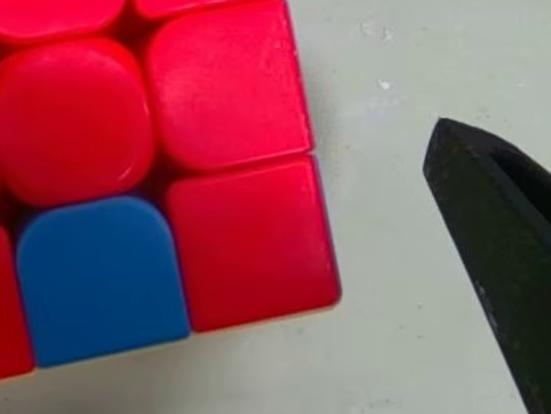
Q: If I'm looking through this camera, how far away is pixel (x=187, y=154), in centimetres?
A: 10.0 cm
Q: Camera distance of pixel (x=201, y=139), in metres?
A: 0.100 m
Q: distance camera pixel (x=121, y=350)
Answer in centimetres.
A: 9.8 cm
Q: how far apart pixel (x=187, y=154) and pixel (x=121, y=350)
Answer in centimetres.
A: 2.4 cm
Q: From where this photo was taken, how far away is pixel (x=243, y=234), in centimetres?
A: 10.2 cm
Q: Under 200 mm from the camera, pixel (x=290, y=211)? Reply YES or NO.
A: YES
